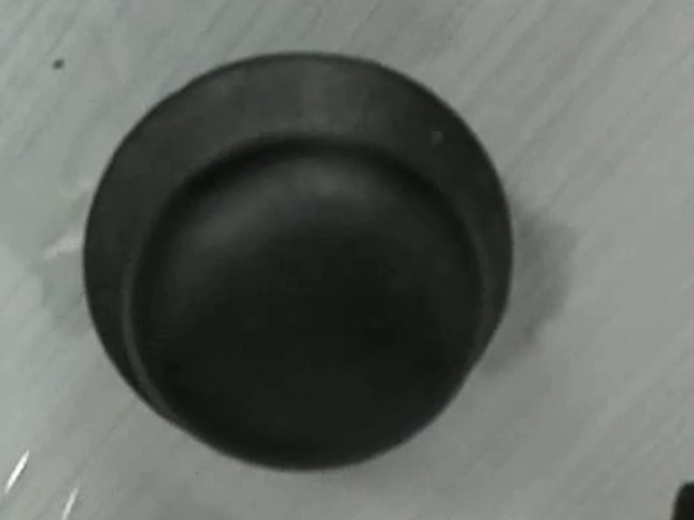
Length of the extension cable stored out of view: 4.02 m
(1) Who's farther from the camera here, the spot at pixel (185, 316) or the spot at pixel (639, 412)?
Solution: spot at pixel (639, 412)
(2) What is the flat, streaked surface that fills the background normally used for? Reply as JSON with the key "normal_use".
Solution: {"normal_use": "supporting things placed on it"}
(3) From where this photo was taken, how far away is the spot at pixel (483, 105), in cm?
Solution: 24.5
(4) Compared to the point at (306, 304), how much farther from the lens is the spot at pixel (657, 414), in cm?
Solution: 8.2
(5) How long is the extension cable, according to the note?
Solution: 4.02 m
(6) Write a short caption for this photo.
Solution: Dark round object on pale surface
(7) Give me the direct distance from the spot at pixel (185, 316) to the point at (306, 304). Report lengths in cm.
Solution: 1.7
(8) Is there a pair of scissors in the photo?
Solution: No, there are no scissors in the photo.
